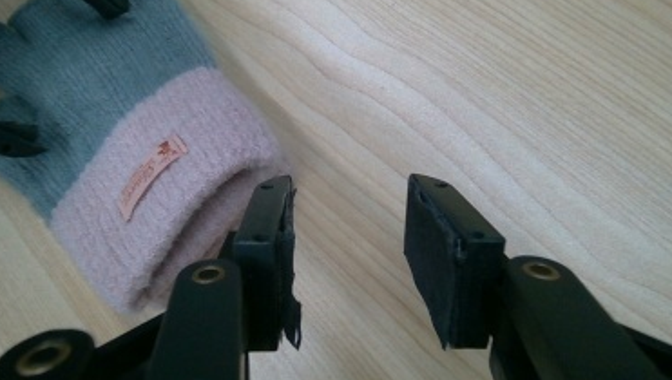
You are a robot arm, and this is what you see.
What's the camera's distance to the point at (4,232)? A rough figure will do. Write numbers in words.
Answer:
seventeen centimetres
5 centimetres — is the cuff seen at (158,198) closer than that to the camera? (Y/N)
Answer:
N
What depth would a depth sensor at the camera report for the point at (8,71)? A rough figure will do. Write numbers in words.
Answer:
sixteen centimetres
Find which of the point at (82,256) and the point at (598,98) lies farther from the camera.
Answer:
the point at (598,98)
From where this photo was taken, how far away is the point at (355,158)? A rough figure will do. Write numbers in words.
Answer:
sixteen centimetres
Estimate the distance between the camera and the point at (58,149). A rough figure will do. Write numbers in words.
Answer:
fifteen centimetres
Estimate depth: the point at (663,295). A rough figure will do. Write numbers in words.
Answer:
fourteen centimetres
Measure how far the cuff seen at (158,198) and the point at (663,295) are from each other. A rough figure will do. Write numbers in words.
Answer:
eighteen centimetres
